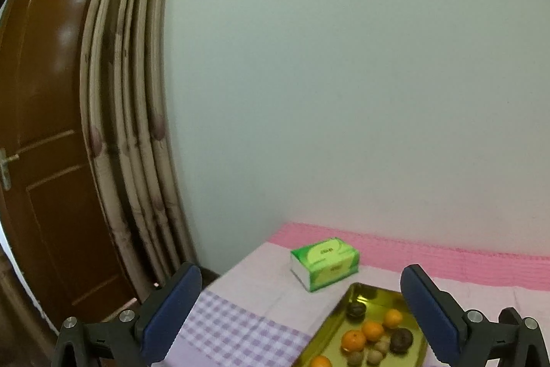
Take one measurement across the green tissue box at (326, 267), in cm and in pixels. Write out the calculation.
Real size ≈ 10.6 cm
Opposite edges: (318, 241), (332, 284)
Apparent size = √((332 - 318)² + (284 - 241)²) = 45 px
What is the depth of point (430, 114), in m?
0.499
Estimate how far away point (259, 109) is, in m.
0.729
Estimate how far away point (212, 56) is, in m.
0.744
